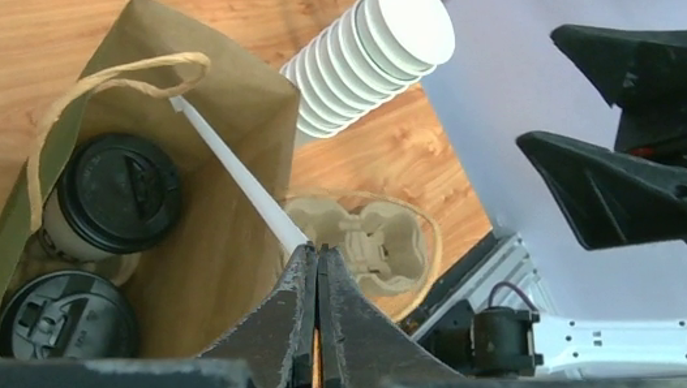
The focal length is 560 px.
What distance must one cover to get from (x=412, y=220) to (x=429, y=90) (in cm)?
35.8

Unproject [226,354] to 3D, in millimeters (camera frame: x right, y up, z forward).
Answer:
(-17, -23, 79)

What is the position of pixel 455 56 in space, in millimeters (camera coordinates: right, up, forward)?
(181, 224, 920)

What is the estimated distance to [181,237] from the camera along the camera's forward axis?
1.330ft

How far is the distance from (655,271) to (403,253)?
0.434 meters

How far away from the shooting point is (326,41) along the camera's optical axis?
50.6cm

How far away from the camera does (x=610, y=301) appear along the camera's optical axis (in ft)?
3.005

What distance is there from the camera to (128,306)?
0.378 metres

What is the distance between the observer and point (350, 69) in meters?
0.489

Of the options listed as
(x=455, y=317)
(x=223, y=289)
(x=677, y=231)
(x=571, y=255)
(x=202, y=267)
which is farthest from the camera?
(x=571, y=255)

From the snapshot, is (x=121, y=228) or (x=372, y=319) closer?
(x=372, y=319)

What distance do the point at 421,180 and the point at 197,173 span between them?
0.480m

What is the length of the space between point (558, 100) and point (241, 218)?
652 millimetres

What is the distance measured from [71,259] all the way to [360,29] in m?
0.293

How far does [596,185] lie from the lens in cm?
30.1

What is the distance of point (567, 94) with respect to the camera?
836mm

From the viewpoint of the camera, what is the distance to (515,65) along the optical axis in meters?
0.869

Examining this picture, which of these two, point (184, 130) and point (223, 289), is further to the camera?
point (184, 130)

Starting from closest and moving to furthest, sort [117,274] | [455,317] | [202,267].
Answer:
[202,267], [117,274], [455,317]

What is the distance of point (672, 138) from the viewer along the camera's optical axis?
33.5 cm

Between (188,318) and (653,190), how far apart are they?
0.873 ft

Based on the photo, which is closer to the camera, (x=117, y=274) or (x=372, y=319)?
(x=372, y=319)

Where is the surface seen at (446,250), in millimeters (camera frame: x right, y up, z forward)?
(151, -84, 842)
